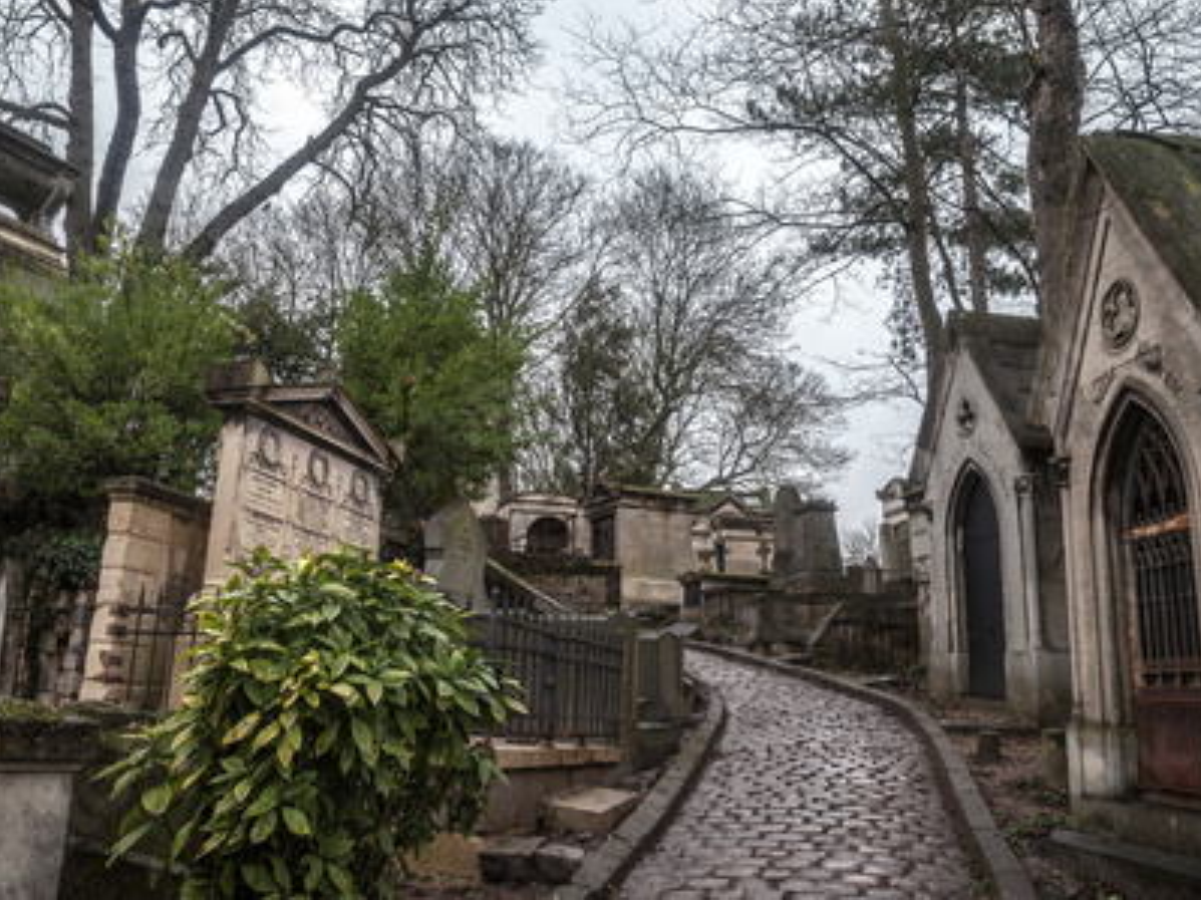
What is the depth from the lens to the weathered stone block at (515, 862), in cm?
563.3
